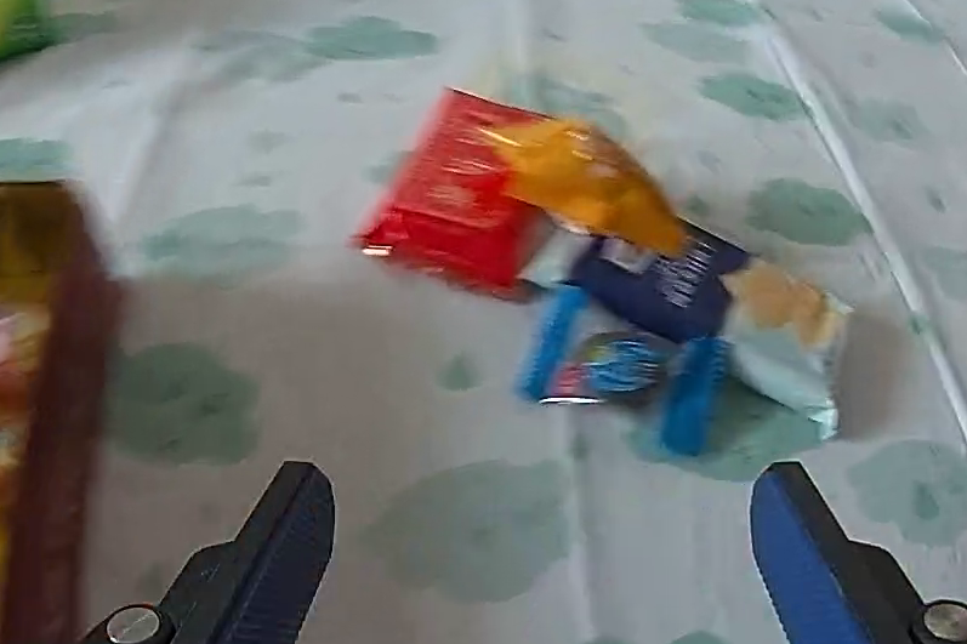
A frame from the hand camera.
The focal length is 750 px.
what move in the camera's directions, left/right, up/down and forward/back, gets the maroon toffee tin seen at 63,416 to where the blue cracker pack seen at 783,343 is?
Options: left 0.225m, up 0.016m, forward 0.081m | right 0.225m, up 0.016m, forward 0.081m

right 0.225m, up 0.016m, forward 0.081m

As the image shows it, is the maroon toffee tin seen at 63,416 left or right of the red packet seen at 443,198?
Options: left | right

left

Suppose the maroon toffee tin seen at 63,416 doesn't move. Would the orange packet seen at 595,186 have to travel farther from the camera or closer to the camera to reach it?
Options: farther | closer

closer

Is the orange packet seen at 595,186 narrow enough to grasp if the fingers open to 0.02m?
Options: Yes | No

No

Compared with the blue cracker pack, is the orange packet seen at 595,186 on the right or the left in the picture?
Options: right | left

left

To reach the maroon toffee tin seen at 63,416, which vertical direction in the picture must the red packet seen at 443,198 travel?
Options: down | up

down

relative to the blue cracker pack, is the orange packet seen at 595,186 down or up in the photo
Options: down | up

up

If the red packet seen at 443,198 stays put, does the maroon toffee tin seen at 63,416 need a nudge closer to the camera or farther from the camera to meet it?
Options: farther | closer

farther

